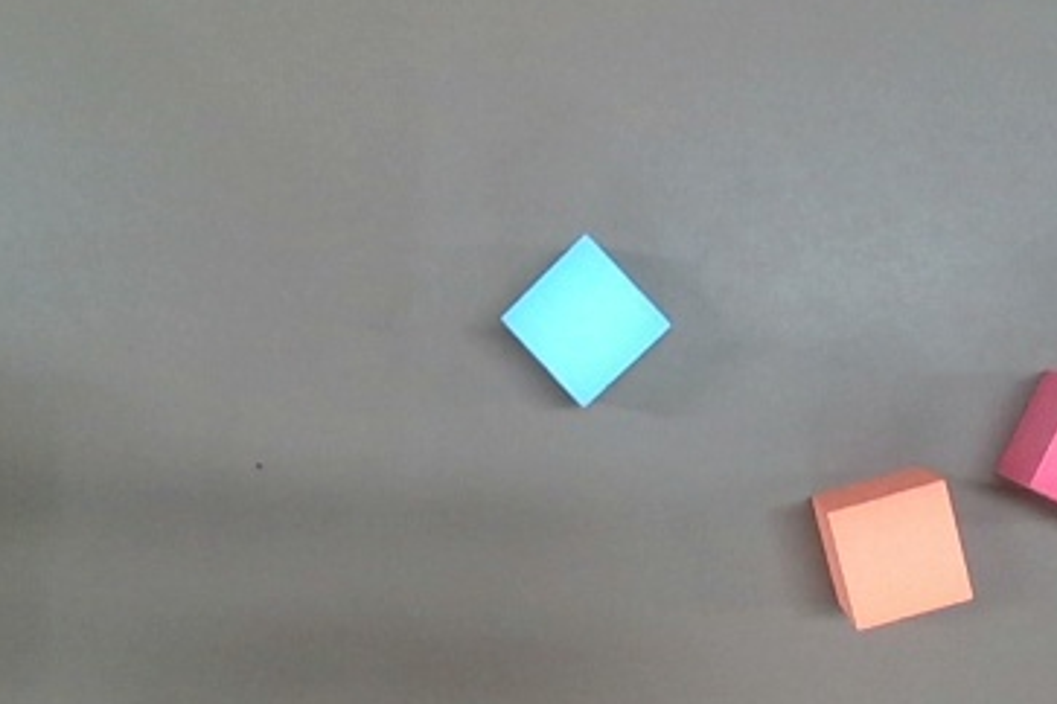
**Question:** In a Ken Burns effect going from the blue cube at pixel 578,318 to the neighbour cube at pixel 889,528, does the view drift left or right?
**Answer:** Right

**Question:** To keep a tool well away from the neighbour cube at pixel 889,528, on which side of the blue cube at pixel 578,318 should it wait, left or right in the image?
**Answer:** Left

